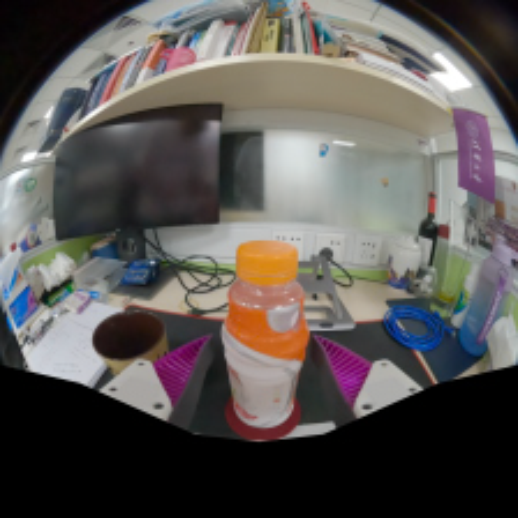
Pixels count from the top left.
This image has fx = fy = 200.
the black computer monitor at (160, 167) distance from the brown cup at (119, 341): 40.1 centimetres.
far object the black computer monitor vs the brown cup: The black computer monitor.
